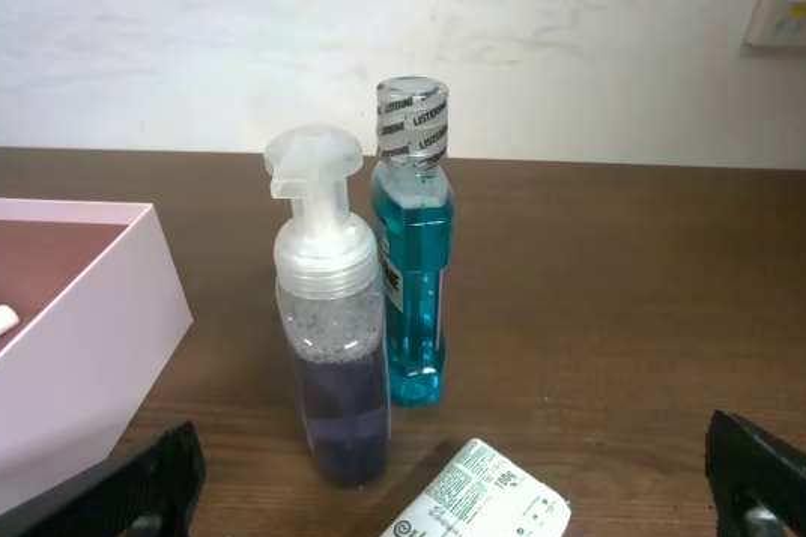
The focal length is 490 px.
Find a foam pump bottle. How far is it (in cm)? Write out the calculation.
Pixel: (327, 262)
Edge pixels: (280, 310), (382, 302)
Size in the image = √((382 − 280)² + (310 − 302)²) = 102 px
Physical size ≈ 4.0 cm
Distance = focal length × physical size / size in the image = 490 × 4.0 / 102 = 19.2 cm
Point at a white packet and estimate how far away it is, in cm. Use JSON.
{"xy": [484, 503], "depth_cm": 20.7}
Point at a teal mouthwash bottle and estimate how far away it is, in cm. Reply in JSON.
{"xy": [411, 182], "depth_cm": 21.4}
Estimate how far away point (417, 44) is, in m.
0.53
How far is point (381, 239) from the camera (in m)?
0.23
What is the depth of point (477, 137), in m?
0.59
